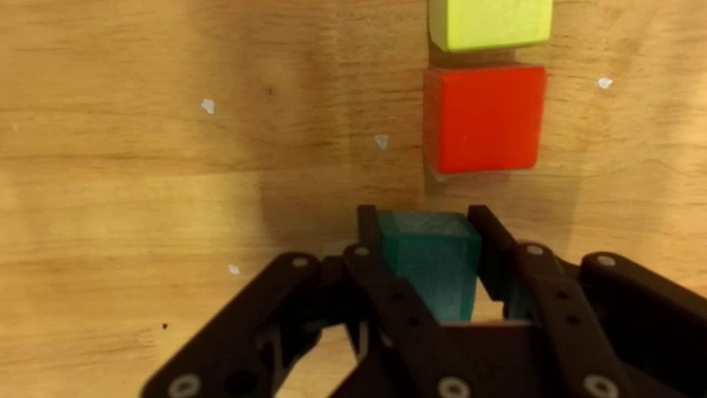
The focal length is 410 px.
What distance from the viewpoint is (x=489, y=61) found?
0.166 meters

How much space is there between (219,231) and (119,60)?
0.081 m

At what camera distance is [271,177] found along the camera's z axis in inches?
7.11

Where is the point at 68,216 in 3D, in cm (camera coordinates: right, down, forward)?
(-12.8, 0.7, 18.2)

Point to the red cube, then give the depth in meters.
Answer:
(492, 118), 0.145 meters

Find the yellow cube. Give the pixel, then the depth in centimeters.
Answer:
(497, 25), 13.5 centimeters

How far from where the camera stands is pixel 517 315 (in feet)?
0.374

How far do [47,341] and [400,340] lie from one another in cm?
20.8

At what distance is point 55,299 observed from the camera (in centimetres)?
19.5

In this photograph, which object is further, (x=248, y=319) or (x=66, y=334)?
(x=66, y=334)

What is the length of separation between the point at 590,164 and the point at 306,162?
5.07 inches

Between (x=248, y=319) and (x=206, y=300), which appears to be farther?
(x=206, y=300)

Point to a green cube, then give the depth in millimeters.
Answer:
(433, 271), 151 millimeters

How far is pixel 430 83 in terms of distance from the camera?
15.8cm

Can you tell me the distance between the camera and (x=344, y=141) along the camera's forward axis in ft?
0.580

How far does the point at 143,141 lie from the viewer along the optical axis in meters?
0.173

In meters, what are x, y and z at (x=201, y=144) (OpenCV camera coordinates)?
(-0.066, -0.024, 0.175)

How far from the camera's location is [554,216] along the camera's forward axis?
0.193 meters

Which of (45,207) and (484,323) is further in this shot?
(45,207)
